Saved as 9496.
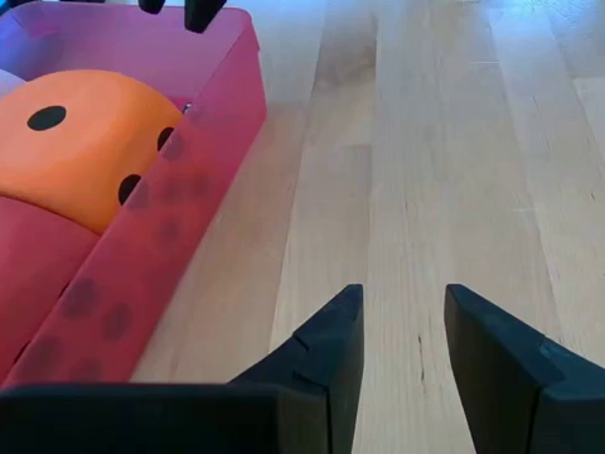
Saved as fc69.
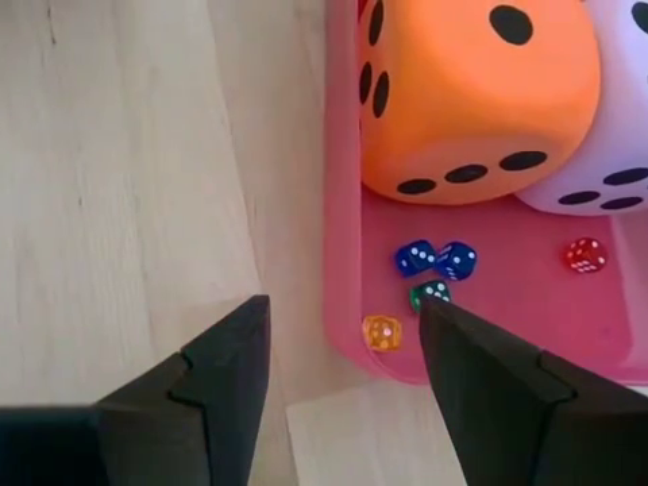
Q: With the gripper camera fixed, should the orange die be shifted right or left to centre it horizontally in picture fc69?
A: left
